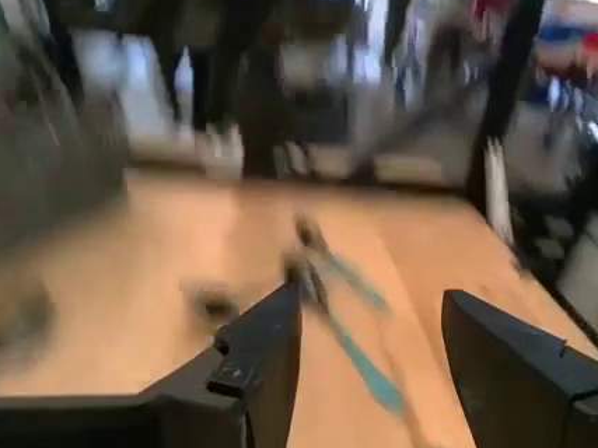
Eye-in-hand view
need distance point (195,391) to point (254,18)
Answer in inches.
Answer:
10.7 in.
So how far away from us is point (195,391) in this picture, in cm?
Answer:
6.3 cm.
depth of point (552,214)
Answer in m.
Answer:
0.763 m.
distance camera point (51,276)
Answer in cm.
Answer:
44.8 cm.
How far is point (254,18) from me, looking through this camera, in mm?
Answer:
289 mm.
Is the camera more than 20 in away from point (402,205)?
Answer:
Yes.
